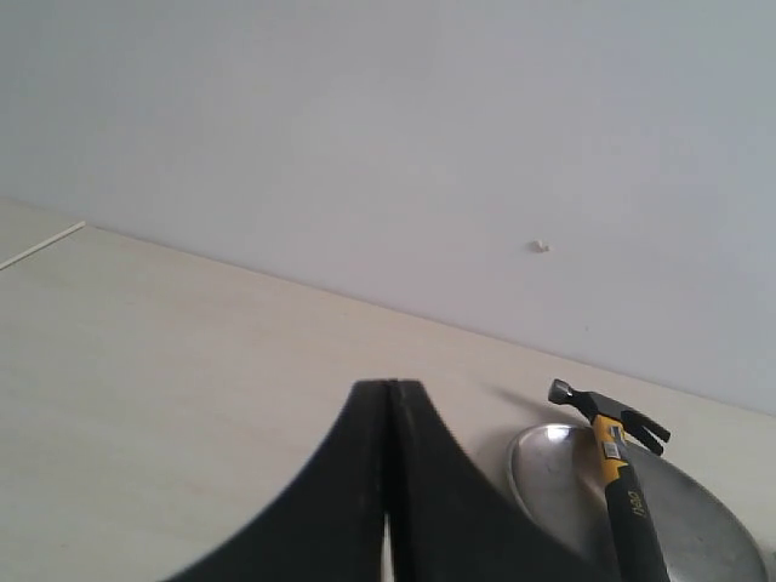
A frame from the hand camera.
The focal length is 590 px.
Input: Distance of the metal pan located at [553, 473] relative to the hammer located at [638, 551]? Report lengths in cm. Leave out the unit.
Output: 11.8
